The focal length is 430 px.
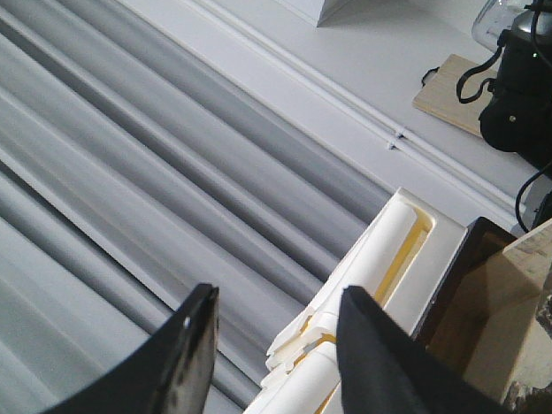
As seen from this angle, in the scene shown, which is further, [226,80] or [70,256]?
[226,80]

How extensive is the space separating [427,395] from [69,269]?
909 millimetres

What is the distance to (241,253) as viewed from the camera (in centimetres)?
92.2

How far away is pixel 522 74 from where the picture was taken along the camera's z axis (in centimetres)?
40.4

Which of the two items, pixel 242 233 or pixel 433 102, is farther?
pixel 433 102

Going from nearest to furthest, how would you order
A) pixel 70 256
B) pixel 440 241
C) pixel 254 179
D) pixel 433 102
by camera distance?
pixel 440 241
pixel 70 256
pixel 254 179
pixel 433 102

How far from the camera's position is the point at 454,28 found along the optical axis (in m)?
1.298

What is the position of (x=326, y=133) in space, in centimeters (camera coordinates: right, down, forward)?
(13.0, -18.9, 110.8)

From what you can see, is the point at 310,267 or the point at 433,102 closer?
the point at 310,267

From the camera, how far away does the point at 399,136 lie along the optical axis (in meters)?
1.110

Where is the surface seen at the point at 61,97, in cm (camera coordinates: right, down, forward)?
(-51.4, -26.2, 104.8)

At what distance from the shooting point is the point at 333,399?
12.40 inches

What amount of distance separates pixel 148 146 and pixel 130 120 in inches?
3.13

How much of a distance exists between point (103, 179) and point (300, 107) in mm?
513

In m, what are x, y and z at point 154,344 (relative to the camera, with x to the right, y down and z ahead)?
(-0.022, 0.025, 0.082)

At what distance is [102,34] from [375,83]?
29.23 inches

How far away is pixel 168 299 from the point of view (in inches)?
32.76

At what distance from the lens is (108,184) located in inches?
37.48

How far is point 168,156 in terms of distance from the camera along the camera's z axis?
3.452 ft

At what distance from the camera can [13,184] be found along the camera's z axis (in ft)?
3.066

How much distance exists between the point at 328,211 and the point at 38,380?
0.648m

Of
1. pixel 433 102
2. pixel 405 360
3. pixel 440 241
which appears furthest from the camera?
pixel 433 102

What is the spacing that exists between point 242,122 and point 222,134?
0.072 m
